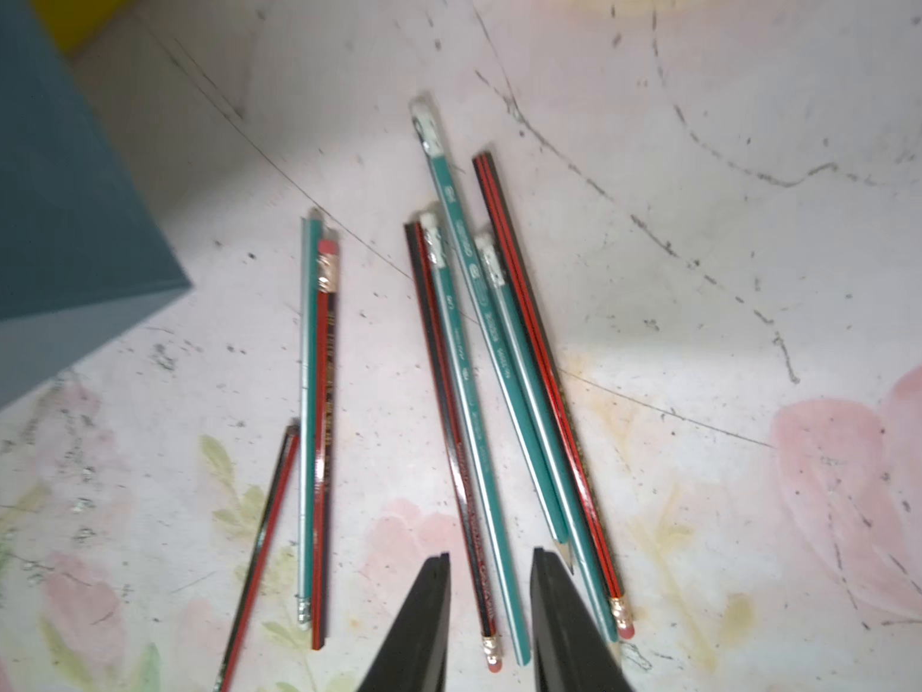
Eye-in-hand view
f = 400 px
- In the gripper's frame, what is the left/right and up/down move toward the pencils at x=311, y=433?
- left by 7.9 centimetres, down by 2.3 centimetres
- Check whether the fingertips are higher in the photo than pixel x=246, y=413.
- no
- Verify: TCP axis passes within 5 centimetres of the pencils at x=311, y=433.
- no
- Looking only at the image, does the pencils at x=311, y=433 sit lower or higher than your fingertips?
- higher
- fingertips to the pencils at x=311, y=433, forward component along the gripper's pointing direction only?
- 8.1 centimetres
